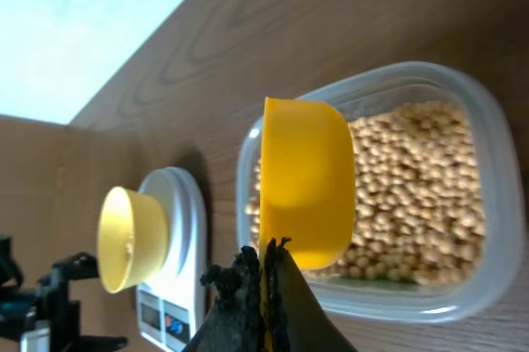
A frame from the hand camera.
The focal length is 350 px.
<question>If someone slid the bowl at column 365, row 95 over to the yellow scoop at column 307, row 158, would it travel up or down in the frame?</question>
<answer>Down</answer>
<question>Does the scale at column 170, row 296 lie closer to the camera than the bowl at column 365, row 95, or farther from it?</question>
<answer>Farther</answer>
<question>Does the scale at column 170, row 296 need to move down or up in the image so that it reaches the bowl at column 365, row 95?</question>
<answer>Up</answer>
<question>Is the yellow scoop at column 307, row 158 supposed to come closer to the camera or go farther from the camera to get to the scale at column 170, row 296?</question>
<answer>Farther</answer>
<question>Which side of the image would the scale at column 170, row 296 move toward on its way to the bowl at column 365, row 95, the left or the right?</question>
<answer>Right</answer>
